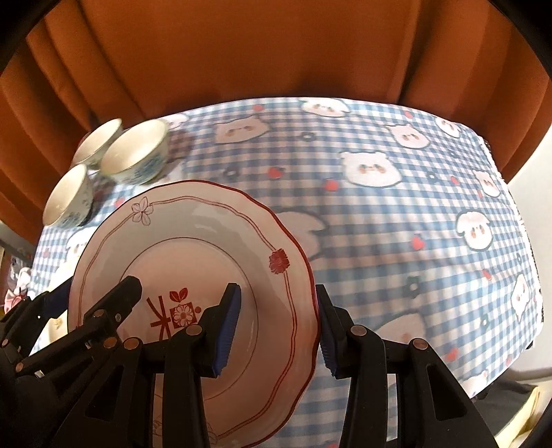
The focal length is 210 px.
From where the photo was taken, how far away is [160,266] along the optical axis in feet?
0.47

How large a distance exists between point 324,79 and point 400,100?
0.19 m

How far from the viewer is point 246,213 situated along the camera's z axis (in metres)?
0.13

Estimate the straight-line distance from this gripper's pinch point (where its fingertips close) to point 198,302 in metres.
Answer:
0.05

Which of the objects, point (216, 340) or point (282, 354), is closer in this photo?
point (216, 340)

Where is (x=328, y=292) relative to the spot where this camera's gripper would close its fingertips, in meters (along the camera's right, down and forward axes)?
(0.056, 0.022, 0.083)

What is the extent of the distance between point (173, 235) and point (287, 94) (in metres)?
0.40

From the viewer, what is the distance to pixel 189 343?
68mm

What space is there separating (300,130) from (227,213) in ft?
0.89

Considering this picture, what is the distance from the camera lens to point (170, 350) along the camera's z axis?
0.206ft

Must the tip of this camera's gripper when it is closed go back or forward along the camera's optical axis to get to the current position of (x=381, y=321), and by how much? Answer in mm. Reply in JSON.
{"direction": "forward", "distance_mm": 65}

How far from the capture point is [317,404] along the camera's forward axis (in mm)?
160

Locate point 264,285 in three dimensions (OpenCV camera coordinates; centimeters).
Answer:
(-0.5, 2.8, 11.8)

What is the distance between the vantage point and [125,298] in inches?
4.25

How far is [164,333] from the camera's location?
12.5cm

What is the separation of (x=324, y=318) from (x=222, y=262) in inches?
3.06

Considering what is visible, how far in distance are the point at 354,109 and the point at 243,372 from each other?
1.528 ft

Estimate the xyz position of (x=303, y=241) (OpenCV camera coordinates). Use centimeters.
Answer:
(3.3, 0.6, 24.0)

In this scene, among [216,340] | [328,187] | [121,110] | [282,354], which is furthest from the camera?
[121,110]

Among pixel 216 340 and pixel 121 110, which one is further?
pixel 121 110

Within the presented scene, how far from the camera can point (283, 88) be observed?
368mm

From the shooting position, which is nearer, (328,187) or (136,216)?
(136,216)

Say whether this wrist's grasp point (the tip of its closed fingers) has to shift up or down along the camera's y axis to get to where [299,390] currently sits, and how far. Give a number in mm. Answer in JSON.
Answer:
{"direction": "down", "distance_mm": 37}

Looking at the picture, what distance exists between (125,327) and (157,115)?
47.1cm

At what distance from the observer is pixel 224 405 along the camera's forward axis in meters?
0.09

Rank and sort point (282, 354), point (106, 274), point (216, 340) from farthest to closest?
point (106, 274)
point (282, 354)
point (216, 340)

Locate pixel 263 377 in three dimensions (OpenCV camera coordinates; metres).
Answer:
(-0.006, 0.078, 0.098)
